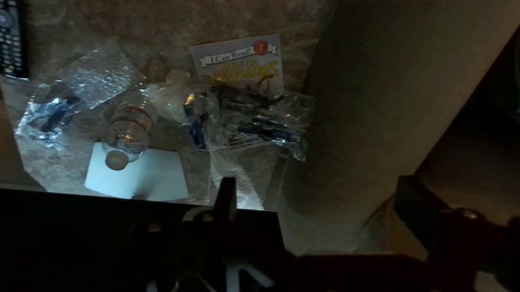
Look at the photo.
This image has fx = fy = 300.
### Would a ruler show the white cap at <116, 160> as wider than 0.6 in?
Yes.

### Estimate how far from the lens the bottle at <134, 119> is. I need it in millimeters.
452 mm from the camera.

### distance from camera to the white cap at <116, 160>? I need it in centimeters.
40.9 cm, roughly.

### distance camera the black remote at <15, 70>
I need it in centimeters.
It's roughly 49.3 cm from the lens.

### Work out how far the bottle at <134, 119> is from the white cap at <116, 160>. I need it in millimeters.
roughly 76 mm

